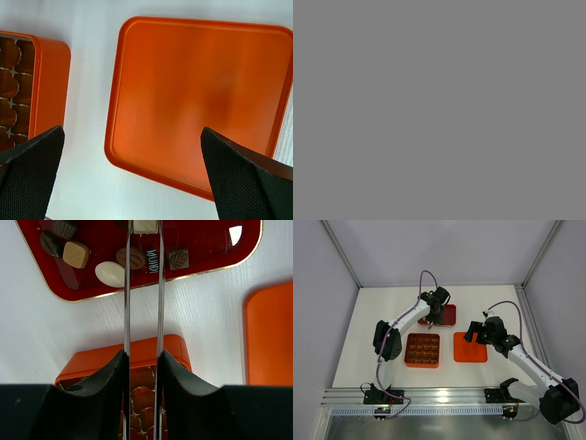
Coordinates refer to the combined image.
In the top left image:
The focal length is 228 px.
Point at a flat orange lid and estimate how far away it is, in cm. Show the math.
Pixel: (204, 93)
Edge pixels: (110, 94), (282, 119)
Size in pixels = sqrt((282 - 110)**2 + (119 - 94)**2) = 174 px
True size ~ 19.1 cm
Distance from the camera = focal length * true size / size in pixels = 228 * 19.1 / 174 = 25.0 cm
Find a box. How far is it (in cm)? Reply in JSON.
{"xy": [51, 81], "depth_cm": 29.2}
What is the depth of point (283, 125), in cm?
21.8
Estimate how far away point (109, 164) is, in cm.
30.7
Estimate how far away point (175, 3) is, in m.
0.250
